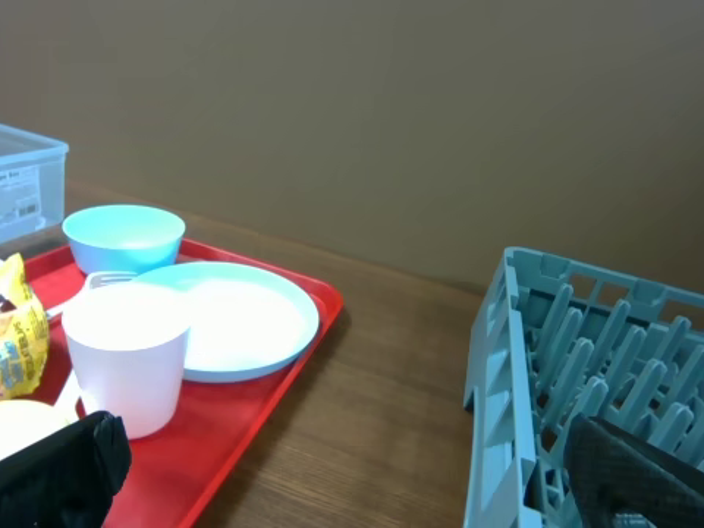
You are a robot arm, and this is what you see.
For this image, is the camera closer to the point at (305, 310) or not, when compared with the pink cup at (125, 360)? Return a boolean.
false
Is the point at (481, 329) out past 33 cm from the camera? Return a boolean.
true
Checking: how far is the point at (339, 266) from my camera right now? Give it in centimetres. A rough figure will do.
63 cm
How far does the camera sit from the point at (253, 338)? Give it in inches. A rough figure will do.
17 in
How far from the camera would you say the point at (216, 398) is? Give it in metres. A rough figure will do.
0.36 m
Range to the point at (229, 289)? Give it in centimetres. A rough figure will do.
50 cm
